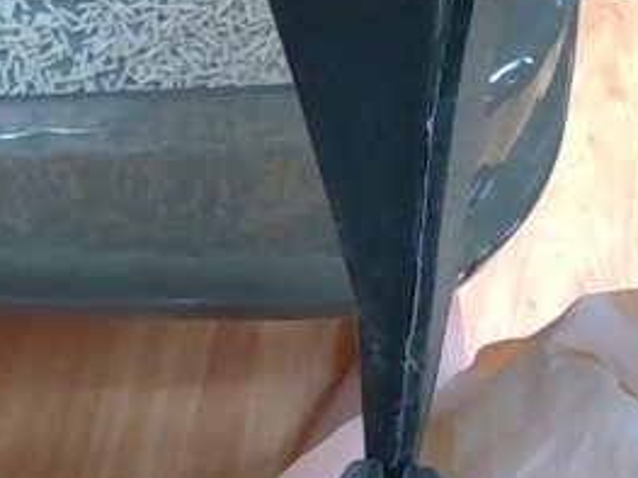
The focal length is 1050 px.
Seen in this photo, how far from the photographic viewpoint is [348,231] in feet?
0.40

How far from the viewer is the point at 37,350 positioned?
0.29 meters

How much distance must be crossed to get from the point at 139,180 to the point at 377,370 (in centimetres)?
9.0

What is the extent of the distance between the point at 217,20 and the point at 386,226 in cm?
21.0

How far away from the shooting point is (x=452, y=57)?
0.11 metres

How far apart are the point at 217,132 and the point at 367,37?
0.10 metres

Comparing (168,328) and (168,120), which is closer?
(168,120)

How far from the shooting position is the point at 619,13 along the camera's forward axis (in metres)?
0.36

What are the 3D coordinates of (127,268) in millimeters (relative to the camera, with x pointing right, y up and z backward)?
(-40, -7, -226)

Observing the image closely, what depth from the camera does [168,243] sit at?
0.735ft

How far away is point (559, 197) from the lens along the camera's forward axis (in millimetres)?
337

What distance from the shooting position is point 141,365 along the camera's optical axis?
0.965 feet

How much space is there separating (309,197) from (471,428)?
0.271 feet

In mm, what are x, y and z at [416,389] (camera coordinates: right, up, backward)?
(13, -19, -132)

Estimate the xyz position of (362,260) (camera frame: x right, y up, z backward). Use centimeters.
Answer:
(0.5, -0.3, -12.2)

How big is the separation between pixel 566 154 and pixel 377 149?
0.24 m

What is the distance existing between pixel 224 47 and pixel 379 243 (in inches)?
8.05

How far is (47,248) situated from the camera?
0.720 ft

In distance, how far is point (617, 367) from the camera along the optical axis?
15.0 centimetres
